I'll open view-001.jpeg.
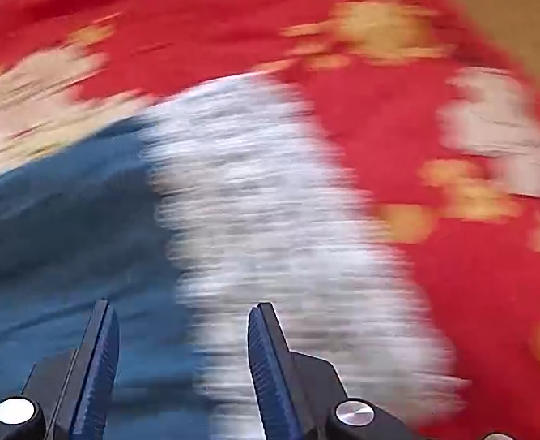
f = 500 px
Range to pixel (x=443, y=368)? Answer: 144 mm
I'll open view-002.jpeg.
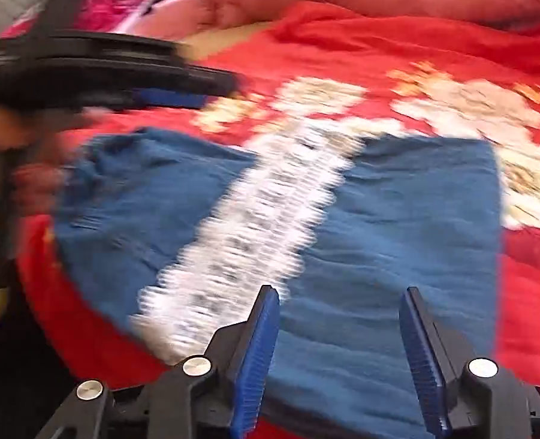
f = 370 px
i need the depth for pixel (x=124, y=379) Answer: 201 mm
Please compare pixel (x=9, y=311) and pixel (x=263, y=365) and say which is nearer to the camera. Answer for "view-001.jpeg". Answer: pixel (x=263, y=365)
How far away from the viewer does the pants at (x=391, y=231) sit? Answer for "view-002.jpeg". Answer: 216 mm
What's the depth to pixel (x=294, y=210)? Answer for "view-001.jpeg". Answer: 191 mm
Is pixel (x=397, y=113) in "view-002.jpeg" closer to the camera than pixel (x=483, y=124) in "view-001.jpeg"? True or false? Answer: false
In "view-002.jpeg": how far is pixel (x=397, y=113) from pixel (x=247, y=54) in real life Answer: 328 mm
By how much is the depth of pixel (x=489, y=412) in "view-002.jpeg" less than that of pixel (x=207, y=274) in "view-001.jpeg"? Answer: 129 mm
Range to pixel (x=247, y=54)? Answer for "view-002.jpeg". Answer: 585 mm
